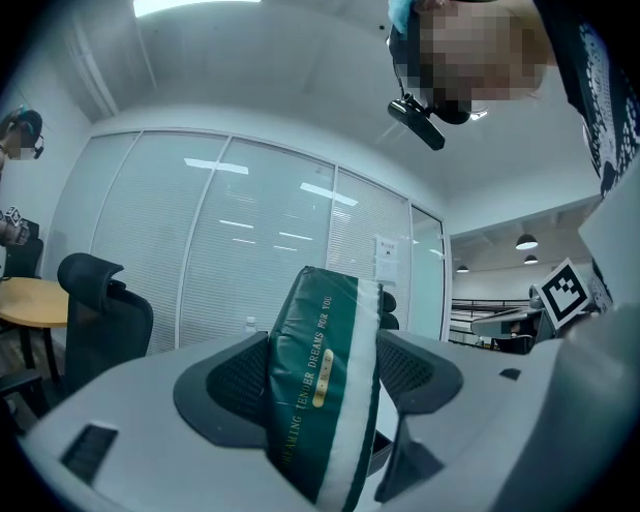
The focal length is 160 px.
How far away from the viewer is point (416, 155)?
2.161 metres

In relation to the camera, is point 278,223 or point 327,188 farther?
point 327,188

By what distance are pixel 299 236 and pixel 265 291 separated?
509 mm

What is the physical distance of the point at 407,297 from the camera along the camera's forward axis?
1.594 metres

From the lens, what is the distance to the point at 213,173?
1080 mm

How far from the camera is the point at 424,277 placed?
5.843 feet

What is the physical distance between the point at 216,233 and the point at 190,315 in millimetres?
636

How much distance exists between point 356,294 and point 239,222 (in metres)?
1.229

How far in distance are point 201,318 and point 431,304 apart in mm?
2519

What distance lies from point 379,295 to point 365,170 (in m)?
1.951

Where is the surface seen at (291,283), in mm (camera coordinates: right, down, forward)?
(-224, 215, 1178)

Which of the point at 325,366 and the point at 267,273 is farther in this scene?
the point at 267,273

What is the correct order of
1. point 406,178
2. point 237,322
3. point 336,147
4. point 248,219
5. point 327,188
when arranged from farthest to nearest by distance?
1. point 406,178
2. point 336,147
3. point 327,188
4. point 248,219
5. point 237,322

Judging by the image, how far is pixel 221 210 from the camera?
3.519ft

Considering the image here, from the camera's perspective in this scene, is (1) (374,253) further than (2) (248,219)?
Yes

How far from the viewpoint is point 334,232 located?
138.0 cm

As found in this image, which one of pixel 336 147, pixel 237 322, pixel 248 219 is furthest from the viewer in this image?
pixel 336 147

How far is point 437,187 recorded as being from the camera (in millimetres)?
2255

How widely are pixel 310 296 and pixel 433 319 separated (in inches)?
96.36

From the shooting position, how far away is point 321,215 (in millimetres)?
1360

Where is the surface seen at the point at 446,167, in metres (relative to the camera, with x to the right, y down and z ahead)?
(2.450, -1.746, 2.310)

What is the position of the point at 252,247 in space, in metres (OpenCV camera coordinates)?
(-0.505, -0.063, 1.119)

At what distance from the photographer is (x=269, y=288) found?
111.6 cm
